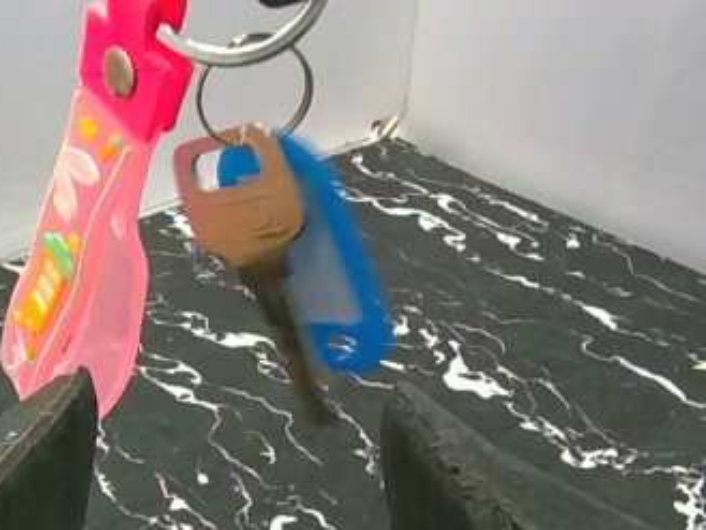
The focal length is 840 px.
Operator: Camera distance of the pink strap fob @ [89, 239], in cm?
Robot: ~14.4 cm
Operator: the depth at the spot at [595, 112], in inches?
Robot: ~28.7 in
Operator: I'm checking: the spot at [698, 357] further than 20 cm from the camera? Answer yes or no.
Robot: yes
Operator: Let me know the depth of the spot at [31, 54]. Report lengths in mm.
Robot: ~568 mm
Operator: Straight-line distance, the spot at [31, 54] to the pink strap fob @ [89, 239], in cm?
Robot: ~48.1 cm
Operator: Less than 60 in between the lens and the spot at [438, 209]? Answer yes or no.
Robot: yes
